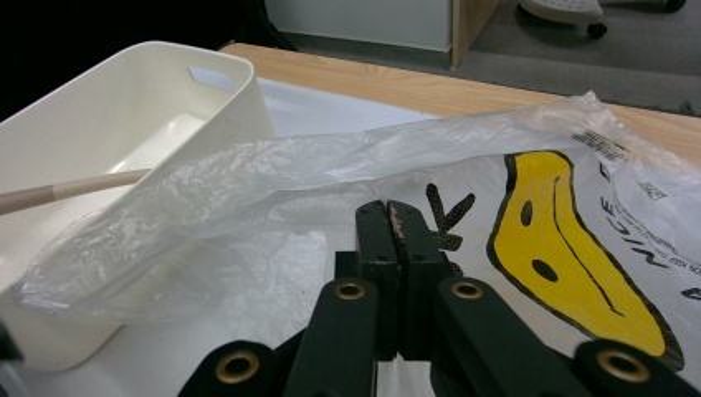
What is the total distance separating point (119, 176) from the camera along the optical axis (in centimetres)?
30.8

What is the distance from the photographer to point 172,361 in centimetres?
24.3

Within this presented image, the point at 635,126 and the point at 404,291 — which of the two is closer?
the point at 404,291

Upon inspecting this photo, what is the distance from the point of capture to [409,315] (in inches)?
2.98

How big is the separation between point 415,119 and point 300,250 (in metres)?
0.176

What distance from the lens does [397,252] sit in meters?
0.085

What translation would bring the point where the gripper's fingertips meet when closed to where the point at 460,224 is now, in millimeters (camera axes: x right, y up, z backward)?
(72, -12, -149)

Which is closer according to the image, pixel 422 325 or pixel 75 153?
pixel 422 325

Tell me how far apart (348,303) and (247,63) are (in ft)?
0.921

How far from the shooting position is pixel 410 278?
76 mm

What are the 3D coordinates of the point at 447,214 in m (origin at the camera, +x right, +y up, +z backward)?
(0.073, -0.012, -0.269)

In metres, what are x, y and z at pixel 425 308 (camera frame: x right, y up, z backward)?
(0.016, -0.023, -0.075)

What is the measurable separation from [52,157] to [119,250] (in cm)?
20.2

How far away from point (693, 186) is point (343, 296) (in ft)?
1.005

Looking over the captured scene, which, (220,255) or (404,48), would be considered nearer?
(220,255)

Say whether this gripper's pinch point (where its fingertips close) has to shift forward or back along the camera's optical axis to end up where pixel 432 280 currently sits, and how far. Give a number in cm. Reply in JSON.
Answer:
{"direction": "back", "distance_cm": 3.7}

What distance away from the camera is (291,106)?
0.416 m

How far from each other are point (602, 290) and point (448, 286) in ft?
0.671

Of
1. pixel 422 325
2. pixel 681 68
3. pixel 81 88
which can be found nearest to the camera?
pixel 422 325

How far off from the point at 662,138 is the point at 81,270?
459 millimetres

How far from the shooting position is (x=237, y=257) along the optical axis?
28.9 cm

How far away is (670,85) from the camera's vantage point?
1172 mm

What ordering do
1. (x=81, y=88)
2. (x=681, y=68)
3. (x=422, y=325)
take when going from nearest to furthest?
(x=422, y=325) → (x=81, y=88) → (x=681, y=68)

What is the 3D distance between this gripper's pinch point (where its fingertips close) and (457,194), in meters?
0.182

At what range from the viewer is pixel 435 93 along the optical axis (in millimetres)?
413

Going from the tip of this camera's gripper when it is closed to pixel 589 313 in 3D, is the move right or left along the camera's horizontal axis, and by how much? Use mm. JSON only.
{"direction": "right", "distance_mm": 132}

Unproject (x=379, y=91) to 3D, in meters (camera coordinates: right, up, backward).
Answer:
(0.036, 0.129, -0.435)
